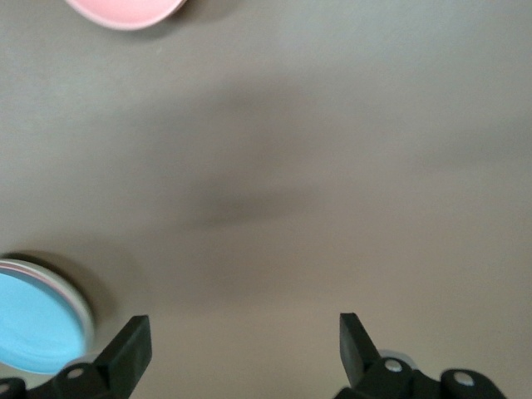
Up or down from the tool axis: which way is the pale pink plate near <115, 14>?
Up
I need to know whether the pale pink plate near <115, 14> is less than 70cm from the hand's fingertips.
Yep
